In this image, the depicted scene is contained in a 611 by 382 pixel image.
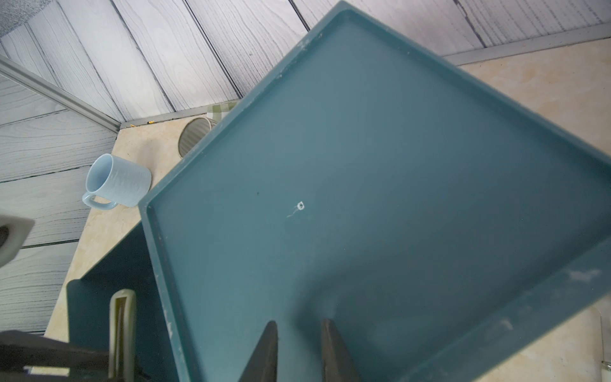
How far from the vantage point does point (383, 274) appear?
9.5 centimetres

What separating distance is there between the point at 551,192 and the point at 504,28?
36.5cm

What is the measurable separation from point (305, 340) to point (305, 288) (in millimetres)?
20

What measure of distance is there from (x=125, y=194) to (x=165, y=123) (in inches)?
8.19

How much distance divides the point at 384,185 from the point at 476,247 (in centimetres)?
4.4

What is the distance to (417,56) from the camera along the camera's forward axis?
118 millimetres

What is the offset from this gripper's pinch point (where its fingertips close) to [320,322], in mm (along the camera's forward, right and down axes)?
(3, 3, 1)

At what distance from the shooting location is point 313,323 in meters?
0.098

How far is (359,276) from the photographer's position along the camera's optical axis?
0.099m

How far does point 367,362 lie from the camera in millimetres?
85

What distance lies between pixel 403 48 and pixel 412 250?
10.7cm

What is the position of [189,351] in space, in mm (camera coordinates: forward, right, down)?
(114, -61, 76)

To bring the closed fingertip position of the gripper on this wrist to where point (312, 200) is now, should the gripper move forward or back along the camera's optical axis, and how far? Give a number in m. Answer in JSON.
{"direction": "forward", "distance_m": 0.026}

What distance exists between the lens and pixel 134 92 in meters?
0.550

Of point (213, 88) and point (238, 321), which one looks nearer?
point (238, 321)

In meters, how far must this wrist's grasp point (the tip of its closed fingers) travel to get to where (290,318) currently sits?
0.014

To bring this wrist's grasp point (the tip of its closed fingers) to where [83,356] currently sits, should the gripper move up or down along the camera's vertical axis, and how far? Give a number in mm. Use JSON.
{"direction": "down", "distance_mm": 40}

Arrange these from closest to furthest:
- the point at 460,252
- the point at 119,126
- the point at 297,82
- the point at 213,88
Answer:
the point at 460,252, the point at 297,82, the point at 213,88, the point at 119,126

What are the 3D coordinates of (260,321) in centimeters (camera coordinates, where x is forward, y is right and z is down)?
(10.8, -2.2, 5.8)

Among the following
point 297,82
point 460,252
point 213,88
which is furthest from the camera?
point 213,88

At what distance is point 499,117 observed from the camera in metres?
0.096

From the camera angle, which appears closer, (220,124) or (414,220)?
(414,220)

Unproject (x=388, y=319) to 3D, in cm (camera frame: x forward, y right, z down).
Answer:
(8.8, 3.5, 4.6)

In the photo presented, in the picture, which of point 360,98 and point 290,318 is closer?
point 290,318

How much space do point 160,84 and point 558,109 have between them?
0.725 meters

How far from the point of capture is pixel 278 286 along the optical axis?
0.112m

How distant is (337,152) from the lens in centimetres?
12.3
